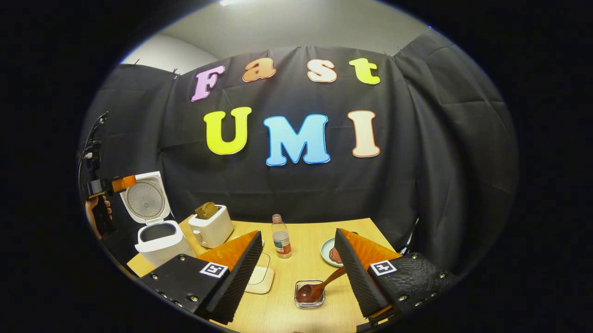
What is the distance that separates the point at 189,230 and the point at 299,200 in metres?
0.691

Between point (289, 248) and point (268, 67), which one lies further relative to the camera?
point (268, 67)

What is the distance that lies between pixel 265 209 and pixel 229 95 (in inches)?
33.15

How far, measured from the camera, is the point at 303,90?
76.1cm

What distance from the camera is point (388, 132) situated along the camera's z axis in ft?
2.462

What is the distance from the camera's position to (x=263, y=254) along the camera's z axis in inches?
19.94

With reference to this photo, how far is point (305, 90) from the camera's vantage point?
0.761 metres

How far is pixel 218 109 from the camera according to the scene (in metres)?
0.764

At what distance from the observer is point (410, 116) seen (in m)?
0.703

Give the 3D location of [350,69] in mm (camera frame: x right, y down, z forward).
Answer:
(356, -779, 744)

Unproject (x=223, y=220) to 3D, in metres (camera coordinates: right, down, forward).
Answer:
(-0.345, 0.270, 0.591)

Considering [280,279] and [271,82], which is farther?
[271,82]

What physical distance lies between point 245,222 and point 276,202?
0.741 ft

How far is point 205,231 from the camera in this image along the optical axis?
468mm

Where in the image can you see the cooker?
(155,240)

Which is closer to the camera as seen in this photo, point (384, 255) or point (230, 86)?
point (384, 255)

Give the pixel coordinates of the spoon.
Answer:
(319,286)

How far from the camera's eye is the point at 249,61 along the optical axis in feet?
2.399

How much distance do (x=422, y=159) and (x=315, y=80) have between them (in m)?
0.852
